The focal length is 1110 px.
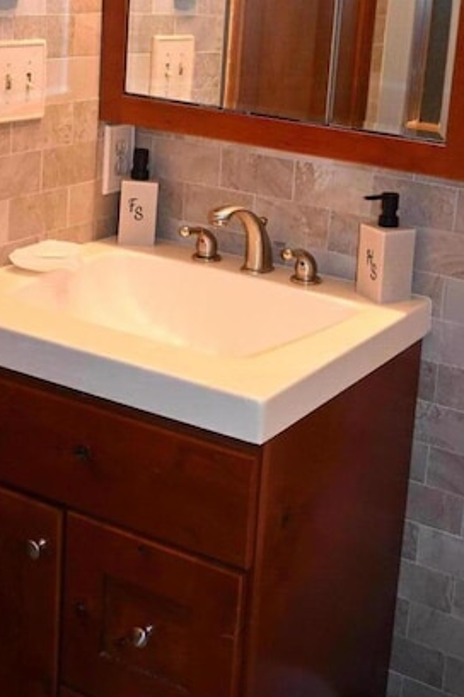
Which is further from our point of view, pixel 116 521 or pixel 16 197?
pixel 16 197

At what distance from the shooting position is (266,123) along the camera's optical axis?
75.3 inches

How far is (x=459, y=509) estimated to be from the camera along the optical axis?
199cm

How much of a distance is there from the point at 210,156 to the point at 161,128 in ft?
0.37

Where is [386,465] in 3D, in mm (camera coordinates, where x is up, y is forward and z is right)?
(-194, 1898, 261)

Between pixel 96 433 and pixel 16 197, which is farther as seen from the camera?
pixel 16 197

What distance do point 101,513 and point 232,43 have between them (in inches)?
33.8

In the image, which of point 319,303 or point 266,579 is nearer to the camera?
point 266,579

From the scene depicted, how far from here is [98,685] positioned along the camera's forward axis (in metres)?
1.73

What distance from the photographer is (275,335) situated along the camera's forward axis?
1914 millimetres

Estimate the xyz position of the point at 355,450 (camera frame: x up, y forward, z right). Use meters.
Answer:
(-0.16, 1.76, 0.19)

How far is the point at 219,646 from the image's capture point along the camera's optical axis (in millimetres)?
1576

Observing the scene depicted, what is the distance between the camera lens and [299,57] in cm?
188

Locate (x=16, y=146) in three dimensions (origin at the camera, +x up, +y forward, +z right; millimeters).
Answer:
(344, 1889, -365)

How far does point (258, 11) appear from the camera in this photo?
192cm

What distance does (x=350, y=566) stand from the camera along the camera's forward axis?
6.05 ft

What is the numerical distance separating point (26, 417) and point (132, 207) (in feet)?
1.86

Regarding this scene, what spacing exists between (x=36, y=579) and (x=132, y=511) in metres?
0.23

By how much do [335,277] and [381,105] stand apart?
0.34m

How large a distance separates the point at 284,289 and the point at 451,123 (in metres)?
0.41

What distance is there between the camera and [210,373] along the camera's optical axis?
1.51 metres
